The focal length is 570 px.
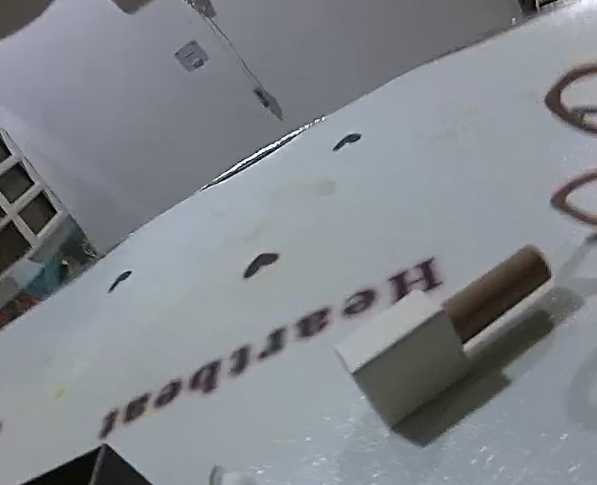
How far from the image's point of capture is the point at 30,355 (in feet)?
1.777

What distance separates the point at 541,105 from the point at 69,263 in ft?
3.707

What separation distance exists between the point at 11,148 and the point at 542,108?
1221mm

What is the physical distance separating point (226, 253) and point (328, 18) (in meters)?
0.847

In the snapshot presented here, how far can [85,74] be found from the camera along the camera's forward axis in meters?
1.188

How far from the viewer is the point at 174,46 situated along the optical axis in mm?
1165

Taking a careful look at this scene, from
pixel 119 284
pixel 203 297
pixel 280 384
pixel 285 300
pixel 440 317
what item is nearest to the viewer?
pixel 440 317

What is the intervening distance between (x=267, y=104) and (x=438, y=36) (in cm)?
38.8

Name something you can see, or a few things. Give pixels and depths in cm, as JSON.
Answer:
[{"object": "brown cylinder", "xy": [498, 294], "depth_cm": 19.7}]

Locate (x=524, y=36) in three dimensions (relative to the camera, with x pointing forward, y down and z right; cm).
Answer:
(50.2, -21.0, 21.3)

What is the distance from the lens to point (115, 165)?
128.6cm

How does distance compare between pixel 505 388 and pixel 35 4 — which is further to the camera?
pixel 35 4

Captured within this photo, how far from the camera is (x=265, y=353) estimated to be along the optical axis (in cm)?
29.0

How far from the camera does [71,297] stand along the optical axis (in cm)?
61.4

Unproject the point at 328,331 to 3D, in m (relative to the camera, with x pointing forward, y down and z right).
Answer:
(0.273, 0.043, 0.015)

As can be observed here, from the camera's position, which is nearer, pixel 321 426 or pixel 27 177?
pixel 321 426

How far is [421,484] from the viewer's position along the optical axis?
0.555 ft

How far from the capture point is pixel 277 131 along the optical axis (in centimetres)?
124.0
